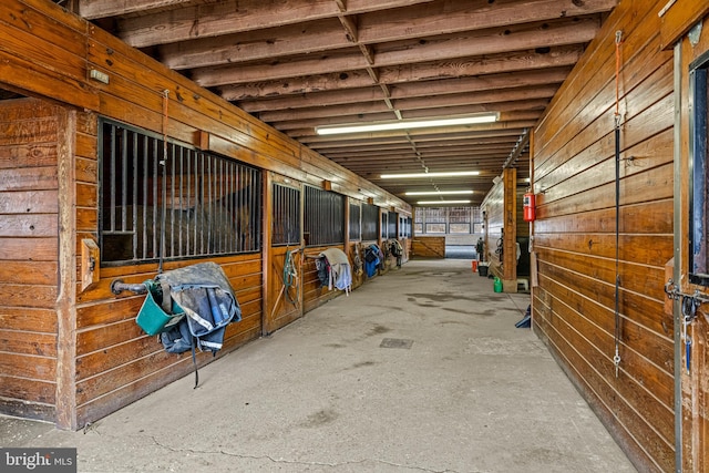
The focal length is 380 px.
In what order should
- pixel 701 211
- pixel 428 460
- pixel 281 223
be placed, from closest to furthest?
1. pixel 701 211
2. pixel 428 460
3. pixel 281 223

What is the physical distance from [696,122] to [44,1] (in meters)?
3.26

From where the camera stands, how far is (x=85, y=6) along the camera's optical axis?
2363 mm

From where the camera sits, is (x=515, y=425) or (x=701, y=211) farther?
(x=515, y=425)

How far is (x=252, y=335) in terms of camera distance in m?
4.23

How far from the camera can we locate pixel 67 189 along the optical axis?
2271 mm

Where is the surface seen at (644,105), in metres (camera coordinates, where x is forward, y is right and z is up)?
(1.87, 1.44, 0.65)

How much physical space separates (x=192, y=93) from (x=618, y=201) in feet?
11.0

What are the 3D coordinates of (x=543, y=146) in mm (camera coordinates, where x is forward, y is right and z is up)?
(4129, 2066, 982)

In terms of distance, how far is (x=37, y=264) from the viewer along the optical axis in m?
2.37

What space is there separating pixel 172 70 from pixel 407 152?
4.07 m

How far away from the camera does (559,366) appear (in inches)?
131

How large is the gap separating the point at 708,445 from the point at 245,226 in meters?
3.92

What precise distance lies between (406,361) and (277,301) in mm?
1908

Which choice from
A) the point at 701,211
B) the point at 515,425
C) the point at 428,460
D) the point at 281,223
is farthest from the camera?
the point at 281,223

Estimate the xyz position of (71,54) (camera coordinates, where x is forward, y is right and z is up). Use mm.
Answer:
(2277, -1708, 1096)

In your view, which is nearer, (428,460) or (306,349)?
(428,460)

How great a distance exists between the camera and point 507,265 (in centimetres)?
766

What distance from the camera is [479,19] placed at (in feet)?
8.33

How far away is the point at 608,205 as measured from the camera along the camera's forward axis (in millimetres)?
2303

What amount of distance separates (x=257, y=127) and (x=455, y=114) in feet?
7.56

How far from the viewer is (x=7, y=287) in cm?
244

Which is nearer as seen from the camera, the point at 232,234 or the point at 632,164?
the point at 632,164
